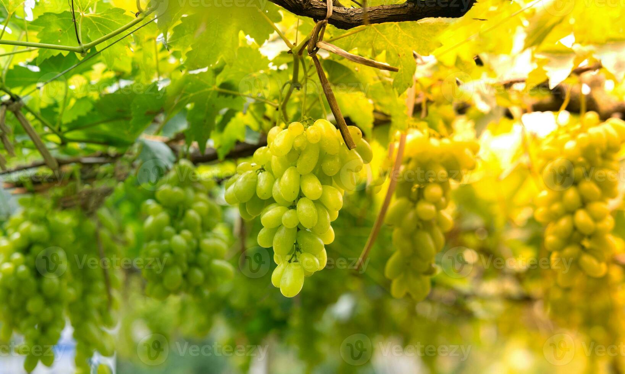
the bunch of green grapes seen at x=298, y=194 width across (cm): 12.4
physical length of the bunch of green grapes seen at x=298, y=194 (cm): 18.5
estimated depth of the bunch of green grapes seen at x=298, y=194 (cm): 65.6
